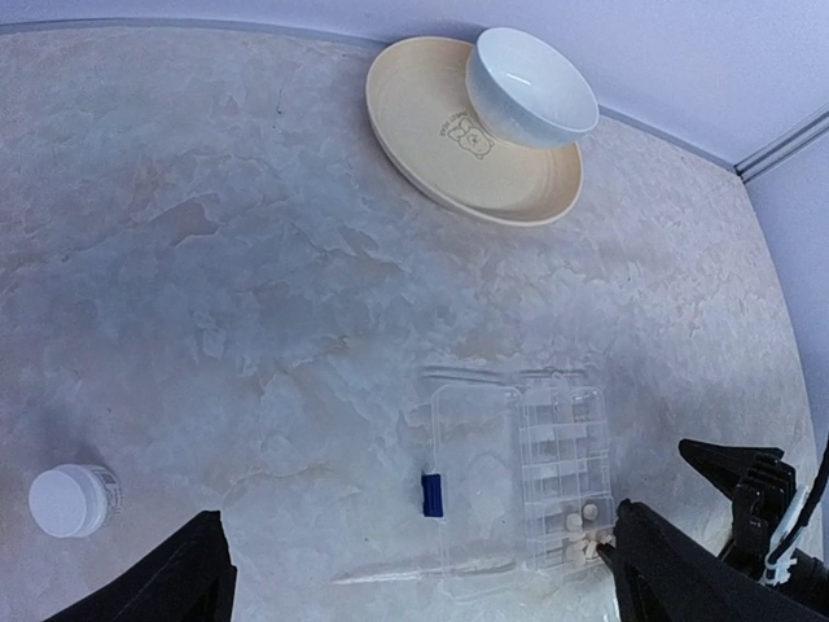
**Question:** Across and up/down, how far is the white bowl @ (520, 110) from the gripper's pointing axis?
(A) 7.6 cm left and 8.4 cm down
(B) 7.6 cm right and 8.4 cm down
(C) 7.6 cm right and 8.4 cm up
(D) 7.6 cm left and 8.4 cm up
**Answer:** C

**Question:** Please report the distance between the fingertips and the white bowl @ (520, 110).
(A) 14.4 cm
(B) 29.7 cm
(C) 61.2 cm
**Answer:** B

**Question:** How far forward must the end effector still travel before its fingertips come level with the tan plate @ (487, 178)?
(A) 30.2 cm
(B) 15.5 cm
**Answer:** A

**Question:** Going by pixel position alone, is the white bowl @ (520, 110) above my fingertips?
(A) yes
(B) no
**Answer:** A

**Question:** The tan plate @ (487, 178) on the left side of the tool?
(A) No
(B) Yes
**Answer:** A

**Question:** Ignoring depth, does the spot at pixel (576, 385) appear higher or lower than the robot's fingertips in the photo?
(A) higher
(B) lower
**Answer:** A

